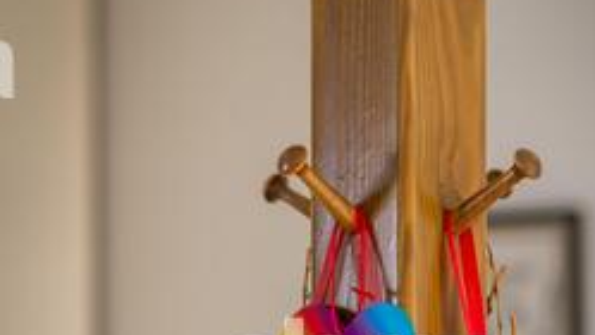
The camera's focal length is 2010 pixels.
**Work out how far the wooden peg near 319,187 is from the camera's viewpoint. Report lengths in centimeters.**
117.5 centimeters.

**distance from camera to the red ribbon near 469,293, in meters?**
1.209 meters.

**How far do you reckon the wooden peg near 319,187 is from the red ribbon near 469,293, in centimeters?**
11.3 centimeters.

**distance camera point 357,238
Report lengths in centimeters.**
121.2 centimeters.

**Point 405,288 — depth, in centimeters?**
118.6 centimeters.

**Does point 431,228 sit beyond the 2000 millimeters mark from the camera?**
Nope.

